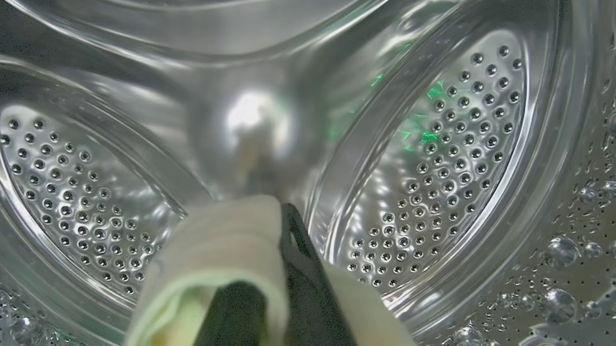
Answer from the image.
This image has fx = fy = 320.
Work out how far point 416,108 is from the camera's viewpoint. (Unit: inches) 10.1
Distance from camera to the steel drum seen at 83,186: does it exceed 20 inches? Yes or no? no
How far from the camera would you say point 191,9 is? (Unit: inches) 8.2
Report the point-to-point distance between the steel drum seen at 83,186 and point 151,198. (Unit: inches) 2.3
please estimate depth for point 220,111
(Unit: inches) 9.5
Distance of point 416,108 relative to point 593,105? (Unit: inches) 4.7
Which object has the greater depth, point 593,105 or point 119,235? point 119,235
camera to point 151,198 distance pls
(Unit: inches) 10.6
